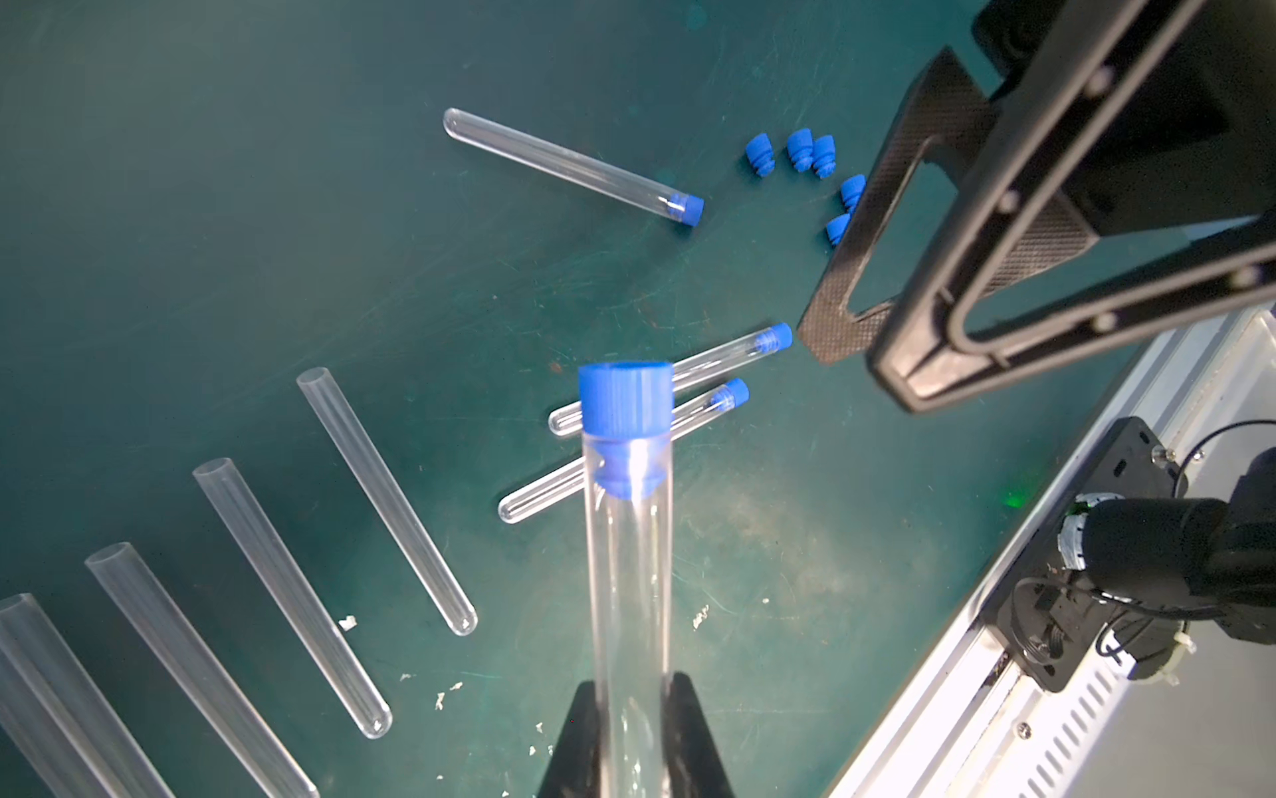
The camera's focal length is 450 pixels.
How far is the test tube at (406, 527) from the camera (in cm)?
22.4
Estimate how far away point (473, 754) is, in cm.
23.1
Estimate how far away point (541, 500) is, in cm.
25.0
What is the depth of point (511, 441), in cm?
25.0
